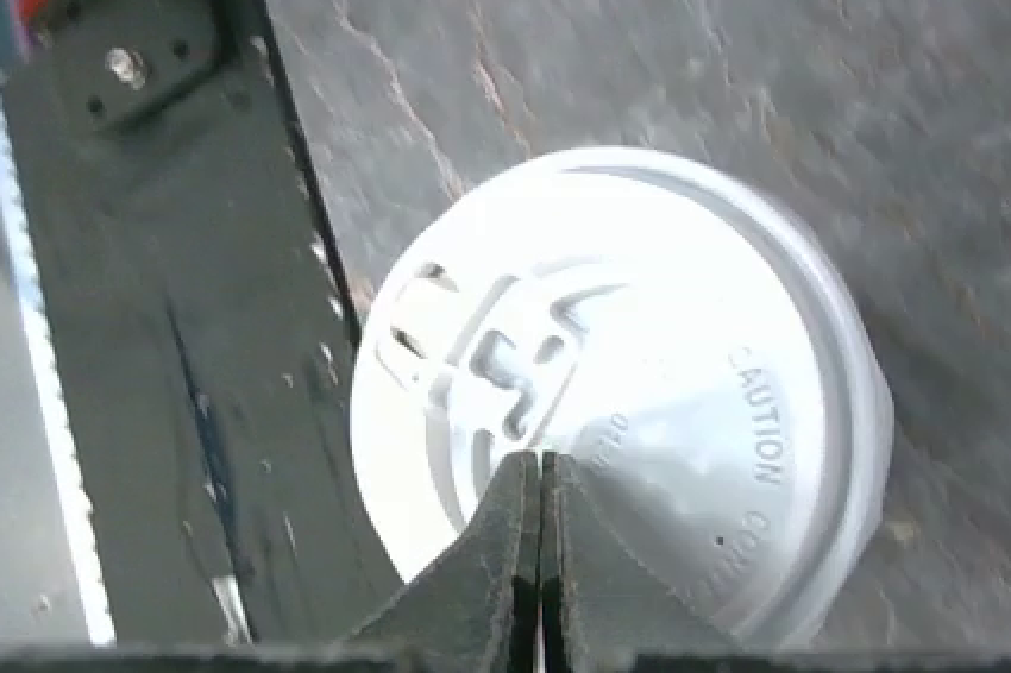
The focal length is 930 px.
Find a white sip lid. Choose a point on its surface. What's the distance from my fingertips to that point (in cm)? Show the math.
Where the fingertips would meet: at (545, 482), depth ≈ 14.9 cm
White sip lid: at (612, 307), depth ≈ 14.3 cm
Forward = object depth - fingertip depth = 14.3 - 14.9 = -0.6 cm
Right of the fingertips ≈ 1.0 cm
Down from the fingertips ≈ -2.7 cm
Total distance = √(forward² + right² + down²) = √((-0.6)² + 1.0² + (-2.7)²) = 2.9 cm
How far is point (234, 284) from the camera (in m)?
0.298
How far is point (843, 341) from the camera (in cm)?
13.5
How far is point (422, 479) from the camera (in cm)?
15.1
